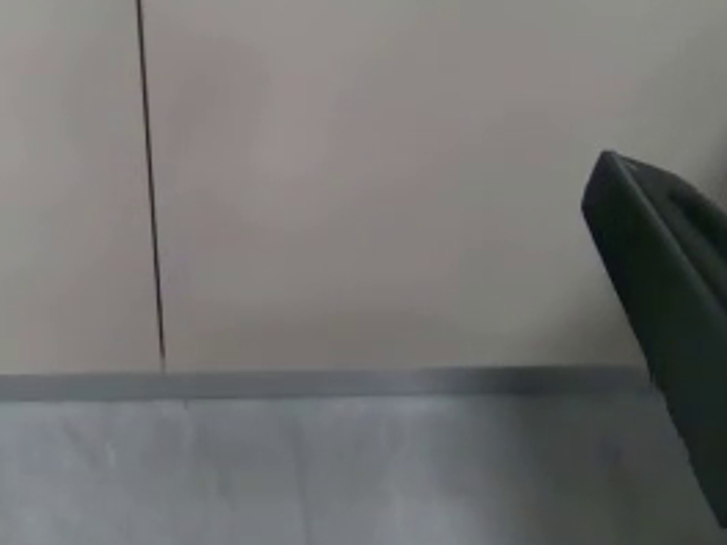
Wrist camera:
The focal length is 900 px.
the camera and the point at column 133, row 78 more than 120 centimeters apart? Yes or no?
No
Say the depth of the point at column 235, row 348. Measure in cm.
~73.3 centimeters
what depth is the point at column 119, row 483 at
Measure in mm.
~780 millimeters
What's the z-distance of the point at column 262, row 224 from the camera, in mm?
~633 millimeters
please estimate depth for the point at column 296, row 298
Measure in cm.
~69.9 centimeters
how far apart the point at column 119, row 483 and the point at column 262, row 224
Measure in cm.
~30.4 centimeters
